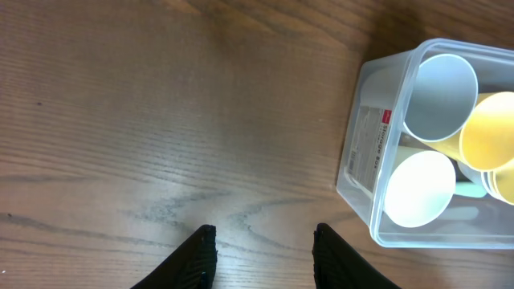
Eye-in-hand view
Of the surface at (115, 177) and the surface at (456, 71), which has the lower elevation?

the surface at (115, 177)

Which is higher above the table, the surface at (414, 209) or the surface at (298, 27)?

the surface at (414, 209)

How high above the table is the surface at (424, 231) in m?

0.087 m

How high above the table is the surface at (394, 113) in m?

0.091 m

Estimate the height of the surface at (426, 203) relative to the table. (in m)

0.087 m

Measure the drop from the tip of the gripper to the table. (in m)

0.199 m

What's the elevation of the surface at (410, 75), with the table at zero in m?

0.094 m

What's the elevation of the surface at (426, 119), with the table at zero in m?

0.066 m

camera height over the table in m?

0.283 m

